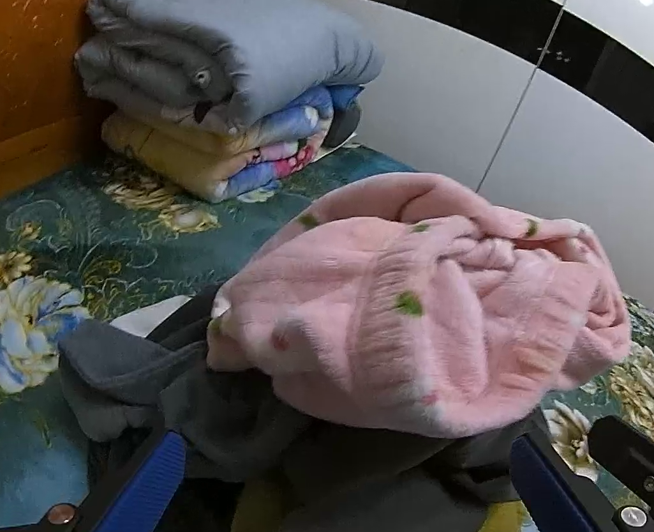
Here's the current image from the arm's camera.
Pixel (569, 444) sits 48.5 centimeters from the camera.
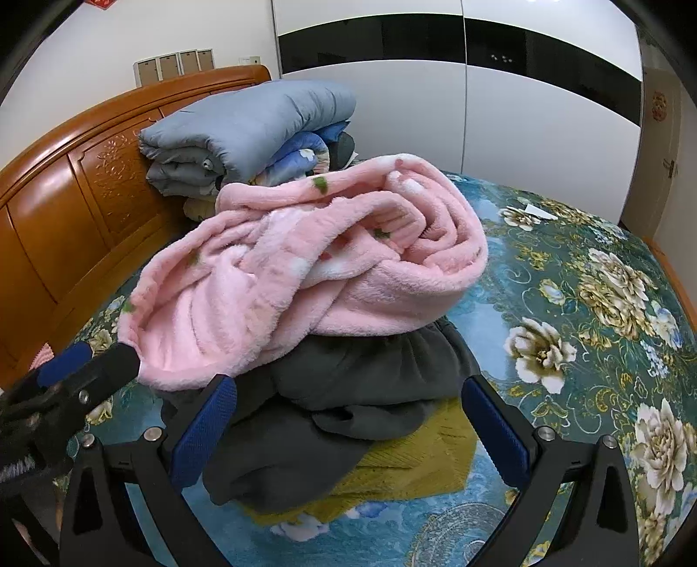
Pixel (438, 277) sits 15.7 centimeters from the camera.
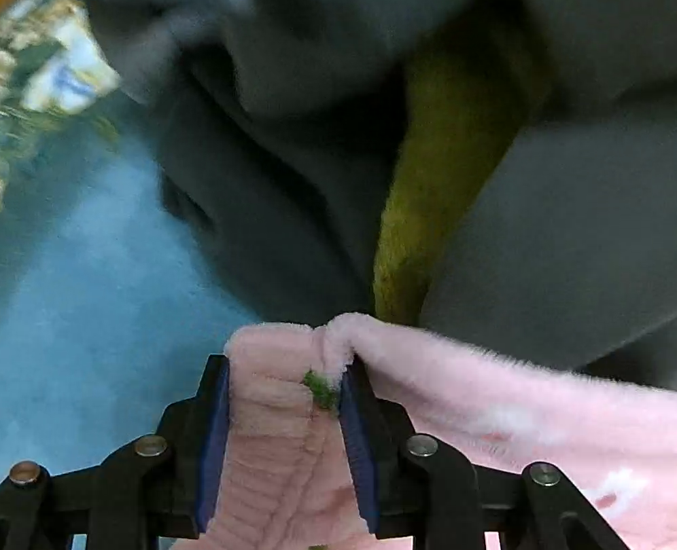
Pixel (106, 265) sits 24.9 centimeters from the camera.
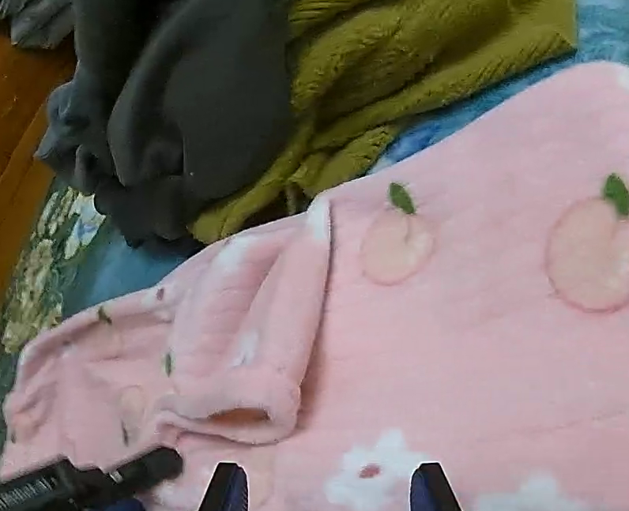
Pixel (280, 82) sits 30.0 centimeters from the camera.
